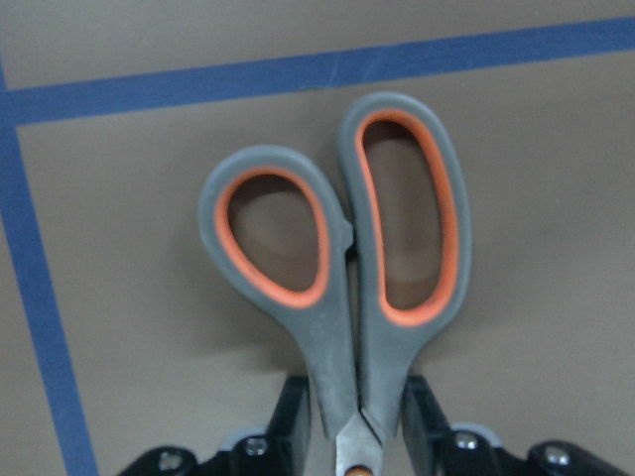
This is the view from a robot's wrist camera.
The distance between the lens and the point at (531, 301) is 15.2 cm.
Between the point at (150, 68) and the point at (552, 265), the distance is 13.9 cm.
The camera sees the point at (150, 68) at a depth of 13.4 cm.
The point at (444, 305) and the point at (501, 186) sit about 4.2 cm from each other.
